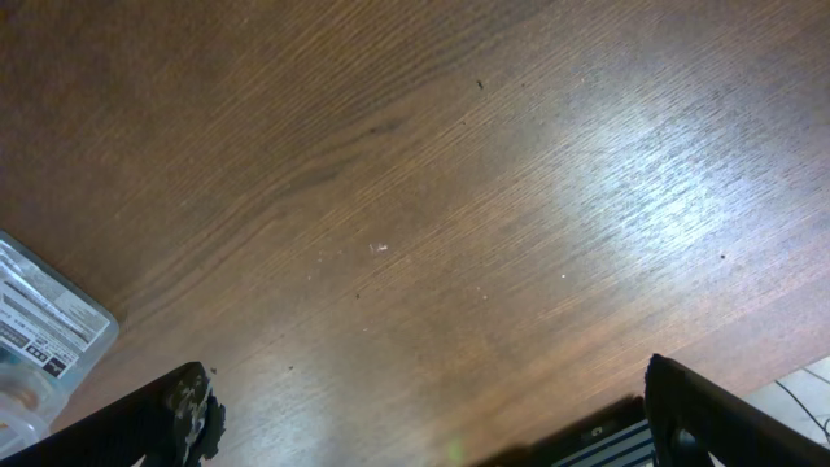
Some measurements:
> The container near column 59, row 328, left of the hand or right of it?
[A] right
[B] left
B
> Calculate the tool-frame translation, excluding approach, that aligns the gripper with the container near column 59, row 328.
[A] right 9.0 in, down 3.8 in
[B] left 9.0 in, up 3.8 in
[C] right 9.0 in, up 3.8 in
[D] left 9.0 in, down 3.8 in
D
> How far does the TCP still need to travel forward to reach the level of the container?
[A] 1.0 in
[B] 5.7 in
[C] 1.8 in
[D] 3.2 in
B
